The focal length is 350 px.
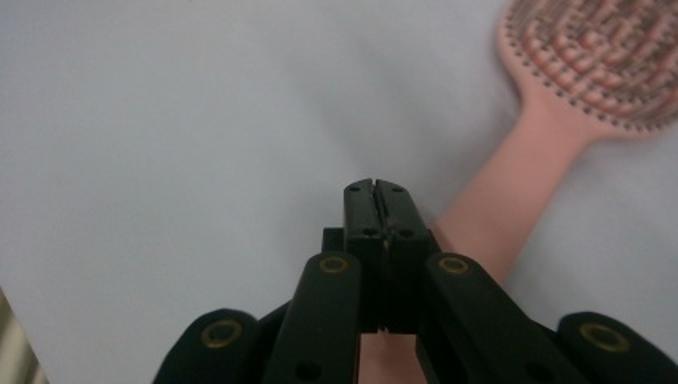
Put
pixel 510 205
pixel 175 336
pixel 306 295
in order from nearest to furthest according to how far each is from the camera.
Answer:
pixel 306 295
pixel 510 205
pixel 175 336

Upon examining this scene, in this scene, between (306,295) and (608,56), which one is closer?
(306,295)

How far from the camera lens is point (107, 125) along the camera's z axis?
5.22 inches

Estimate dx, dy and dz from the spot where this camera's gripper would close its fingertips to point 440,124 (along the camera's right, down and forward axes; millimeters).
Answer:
(29, -32, 16)

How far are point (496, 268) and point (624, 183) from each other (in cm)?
7.0

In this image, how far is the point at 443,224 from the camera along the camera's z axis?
95 millimetres

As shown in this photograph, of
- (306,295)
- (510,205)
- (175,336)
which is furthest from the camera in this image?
(175,336)

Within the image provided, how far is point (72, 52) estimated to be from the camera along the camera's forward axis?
0.14 metres

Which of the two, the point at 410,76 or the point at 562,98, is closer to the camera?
the point at 562,98

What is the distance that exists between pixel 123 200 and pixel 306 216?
6.7cm

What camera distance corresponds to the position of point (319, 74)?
0.13 metres

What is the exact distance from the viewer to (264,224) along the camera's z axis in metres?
0.12

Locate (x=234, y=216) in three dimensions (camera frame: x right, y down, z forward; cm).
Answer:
(-3.7, 0.9, 12.4)

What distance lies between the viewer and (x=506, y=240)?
0.09 metres

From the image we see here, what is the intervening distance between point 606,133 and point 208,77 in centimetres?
14.8

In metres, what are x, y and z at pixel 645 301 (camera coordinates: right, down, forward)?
(0.102, 0.036, 0.114)

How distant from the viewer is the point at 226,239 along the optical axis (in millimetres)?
123

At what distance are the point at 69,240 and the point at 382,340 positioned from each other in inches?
4.57

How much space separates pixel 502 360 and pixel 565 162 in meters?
0.08

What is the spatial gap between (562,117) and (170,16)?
5.84 inches

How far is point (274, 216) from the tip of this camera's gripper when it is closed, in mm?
34

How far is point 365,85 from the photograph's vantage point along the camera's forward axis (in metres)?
0.13

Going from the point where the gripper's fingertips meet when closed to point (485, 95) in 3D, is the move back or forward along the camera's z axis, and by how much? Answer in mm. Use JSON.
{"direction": "forward", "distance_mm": 18}

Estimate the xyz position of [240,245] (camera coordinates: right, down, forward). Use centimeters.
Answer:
(-3.4, 1.9, 12.2)

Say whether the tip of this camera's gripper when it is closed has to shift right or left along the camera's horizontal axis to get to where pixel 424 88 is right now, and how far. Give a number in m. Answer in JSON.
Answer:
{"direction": "right", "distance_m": 0.024}

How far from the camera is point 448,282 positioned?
6.7 centimetres

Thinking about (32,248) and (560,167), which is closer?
(560,167)
